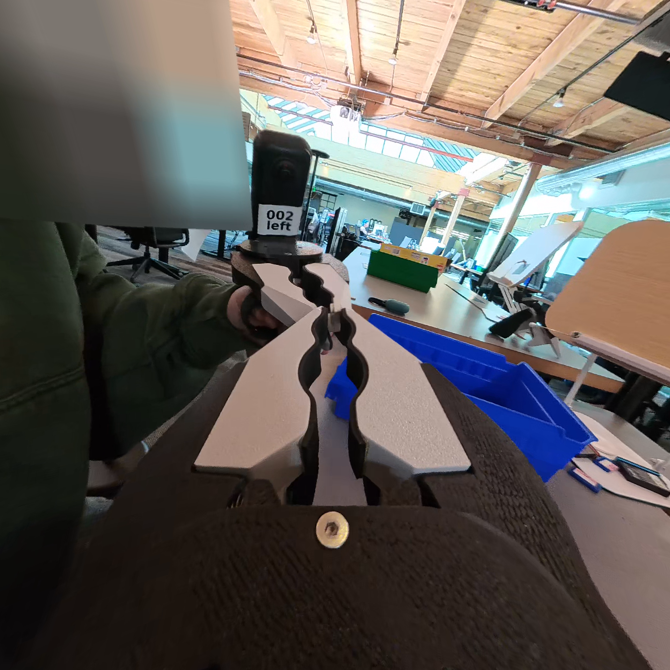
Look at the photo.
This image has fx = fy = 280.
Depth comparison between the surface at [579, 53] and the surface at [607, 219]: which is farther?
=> The surface at [607, 219]
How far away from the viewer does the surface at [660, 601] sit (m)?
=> Approx. 0.26 m
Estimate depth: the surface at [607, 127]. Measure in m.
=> Approx. 4.60 m
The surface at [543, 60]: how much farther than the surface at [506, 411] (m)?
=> Approx. 3.10 m
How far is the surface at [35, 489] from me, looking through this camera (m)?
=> Approx. 0.20 m
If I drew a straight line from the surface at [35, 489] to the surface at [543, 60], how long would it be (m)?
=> Approx. 5.45 m
